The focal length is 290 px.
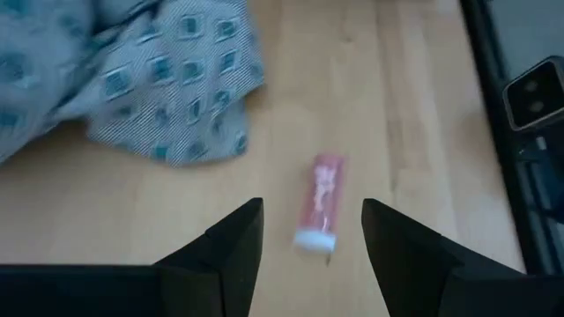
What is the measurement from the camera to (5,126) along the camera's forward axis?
14.9cm

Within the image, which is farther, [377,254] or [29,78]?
[29,78]

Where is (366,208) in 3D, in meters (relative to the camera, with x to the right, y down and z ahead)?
(0.029, 0.016, 0.100)

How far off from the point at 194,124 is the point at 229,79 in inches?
1.52

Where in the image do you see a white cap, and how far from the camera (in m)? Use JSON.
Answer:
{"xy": [315, 239], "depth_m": 0.182}

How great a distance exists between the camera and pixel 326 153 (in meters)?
0.213

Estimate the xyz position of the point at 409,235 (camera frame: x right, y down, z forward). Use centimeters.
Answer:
(3.2, 1.9, 7.3)

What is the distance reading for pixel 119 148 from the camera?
0.216 meters

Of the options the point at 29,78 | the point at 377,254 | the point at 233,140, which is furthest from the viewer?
the point at 233,140

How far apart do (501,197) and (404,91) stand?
0.362 ft

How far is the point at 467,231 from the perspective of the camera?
0.665ft

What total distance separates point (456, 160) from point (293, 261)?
0.148 m

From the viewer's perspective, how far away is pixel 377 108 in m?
0.231

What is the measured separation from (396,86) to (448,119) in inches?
1.96

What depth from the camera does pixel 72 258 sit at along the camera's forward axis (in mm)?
187

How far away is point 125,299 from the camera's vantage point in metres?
0.036

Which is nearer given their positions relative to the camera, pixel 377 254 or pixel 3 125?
pixel 377 254

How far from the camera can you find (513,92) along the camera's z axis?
8.34 inches
